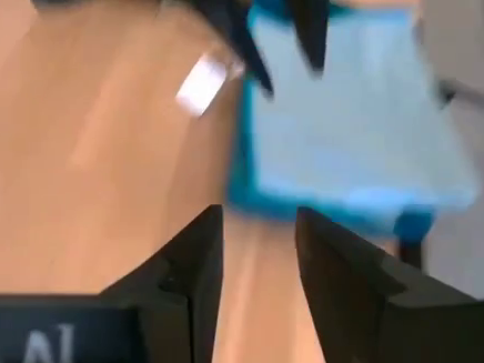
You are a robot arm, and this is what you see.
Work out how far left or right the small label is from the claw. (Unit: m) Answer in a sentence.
Measured left/right from the fingertips, the small label sits 0.032 m left.
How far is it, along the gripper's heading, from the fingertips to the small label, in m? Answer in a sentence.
In the gripper's forward direction, the gap from the tips to the small label measures 0.321 m.
